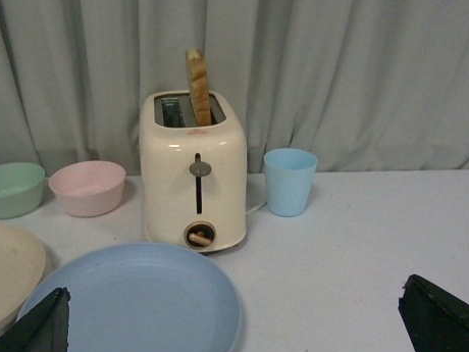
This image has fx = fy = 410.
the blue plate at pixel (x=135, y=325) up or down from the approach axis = down
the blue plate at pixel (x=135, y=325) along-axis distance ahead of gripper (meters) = 0.225
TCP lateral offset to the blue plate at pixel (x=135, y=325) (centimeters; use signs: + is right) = -6.2
